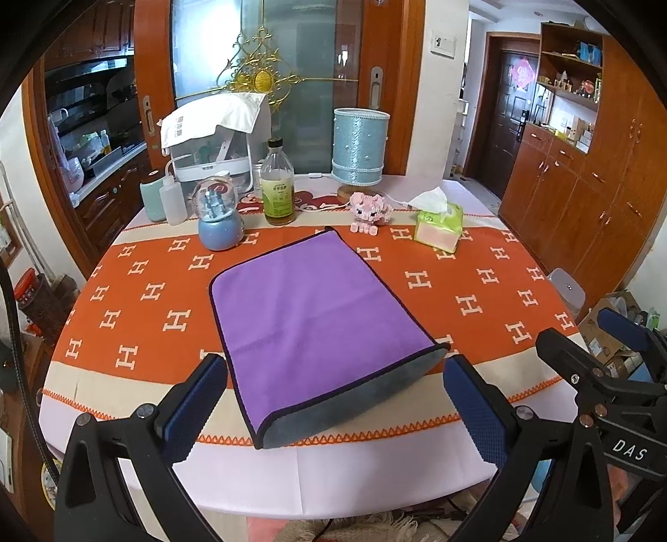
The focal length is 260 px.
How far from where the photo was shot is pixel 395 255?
1.717ft

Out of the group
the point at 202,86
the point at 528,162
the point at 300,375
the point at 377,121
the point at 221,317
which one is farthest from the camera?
the point at 528,162

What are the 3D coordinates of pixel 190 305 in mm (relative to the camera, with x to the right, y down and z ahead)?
(-254, 58, 406)

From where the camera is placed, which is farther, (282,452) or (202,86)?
(202,86)

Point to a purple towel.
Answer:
[309, 309]

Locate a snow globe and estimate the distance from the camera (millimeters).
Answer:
(218,218), 476 millimeters

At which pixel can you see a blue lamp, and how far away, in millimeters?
(360, 142), 546 millimeters

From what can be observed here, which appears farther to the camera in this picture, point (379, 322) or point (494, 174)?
point (494, 174)

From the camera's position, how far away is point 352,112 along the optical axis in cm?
52.1

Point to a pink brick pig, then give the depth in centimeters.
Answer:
(369,210), 54.4 centimeters

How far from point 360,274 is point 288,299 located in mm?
140

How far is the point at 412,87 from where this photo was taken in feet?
2.13

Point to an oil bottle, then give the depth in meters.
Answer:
(277,183), 0.513 meters

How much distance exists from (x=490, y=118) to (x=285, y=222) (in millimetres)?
3353

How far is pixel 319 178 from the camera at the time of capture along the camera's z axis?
2.656ft

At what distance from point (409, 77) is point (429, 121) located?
0.17 m

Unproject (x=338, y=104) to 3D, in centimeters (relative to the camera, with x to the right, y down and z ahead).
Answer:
(1.8, -54.9, 72.6)

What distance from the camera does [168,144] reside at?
539 mm

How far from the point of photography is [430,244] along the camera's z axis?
55.1cm

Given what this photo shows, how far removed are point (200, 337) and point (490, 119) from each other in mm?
3666

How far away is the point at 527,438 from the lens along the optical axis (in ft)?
0.16

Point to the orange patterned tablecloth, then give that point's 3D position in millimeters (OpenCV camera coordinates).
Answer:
[137, 309], at (-378, 69, 387)

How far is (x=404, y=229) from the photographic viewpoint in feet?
1.96
